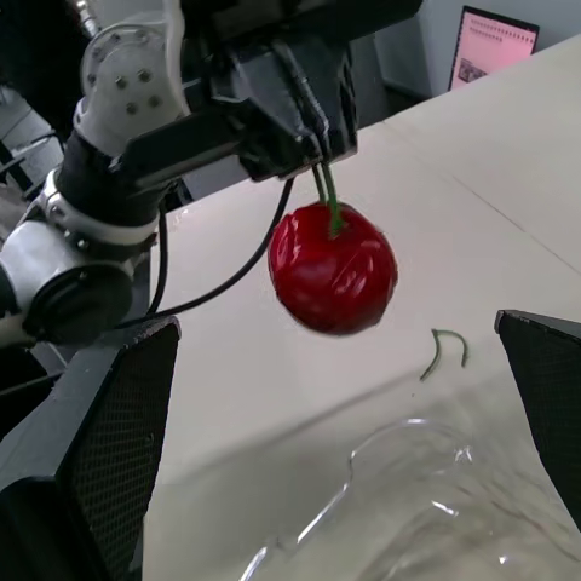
The width across the red cherry works out to 2.7 centimetres.
From the red cherry seen at (334, 283) to the cherry stem seen at (337, 223) it is 1.3 centimetres.
